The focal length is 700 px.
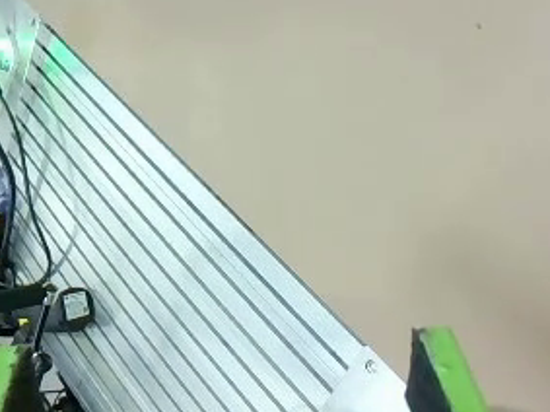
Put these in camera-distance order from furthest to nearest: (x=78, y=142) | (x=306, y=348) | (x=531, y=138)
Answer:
(x=78, y=142) → (x=306, y=348) → (x=531, y=138)

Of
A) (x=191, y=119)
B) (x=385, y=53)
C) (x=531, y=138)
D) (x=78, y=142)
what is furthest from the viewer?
(x=78, y=142)

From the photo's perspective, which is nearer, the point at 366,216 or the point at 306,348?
the point at 366,216

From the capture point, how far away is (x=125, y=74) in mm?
513

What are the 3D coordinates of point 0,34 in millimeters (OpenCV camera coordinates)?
(-361, -227, 862)

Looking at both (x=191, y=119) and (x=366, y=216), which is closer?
(x=366, y=216)

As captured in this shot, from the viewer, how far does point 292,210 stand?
1.374 feet

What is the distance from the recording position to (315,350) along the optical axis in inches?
23.21

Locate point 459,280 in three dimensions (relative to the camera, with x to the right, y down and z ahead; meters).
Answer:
(0.094, 0.038, 0.349)

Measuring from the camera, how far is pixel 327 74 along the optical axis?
0.388m

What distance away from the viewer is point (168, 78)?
48.1cm

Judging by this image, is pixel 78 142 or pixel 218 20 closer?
pixel 218 20

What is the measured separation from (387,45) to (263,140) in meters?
0.106

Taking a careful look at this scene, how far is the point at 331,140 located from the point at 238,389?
0.353 m

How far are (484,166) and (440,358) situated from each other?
220 millimetres

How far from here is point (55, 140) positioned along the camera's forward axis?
848 millimetres

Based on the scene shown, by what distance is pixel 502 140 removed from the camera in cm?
32.3

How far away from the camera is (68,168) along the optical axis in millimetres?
837

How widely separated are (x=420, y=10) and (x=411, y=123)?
5.8 centimetres

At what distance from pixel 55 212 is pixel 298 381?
423 millimetres

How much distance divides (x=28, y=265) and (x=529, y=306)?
2.487ft

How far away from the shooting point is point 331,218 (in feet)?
1.314

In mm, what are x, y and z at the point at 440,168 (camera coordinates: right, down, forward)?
(83, -18, 348)
